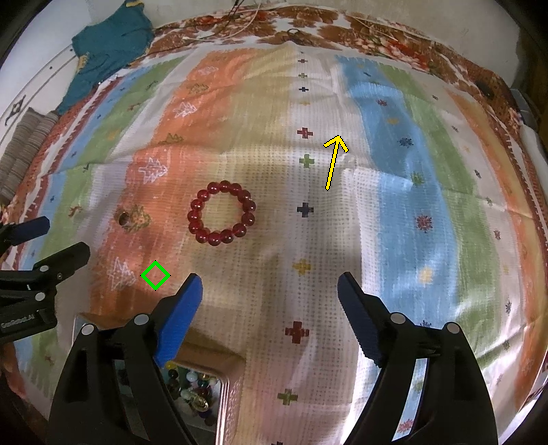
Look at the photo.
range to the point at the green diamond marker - 19 cm
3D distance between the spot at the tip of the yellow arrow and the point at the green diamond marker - 27 cm
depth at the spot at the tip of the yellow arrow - 24 cm
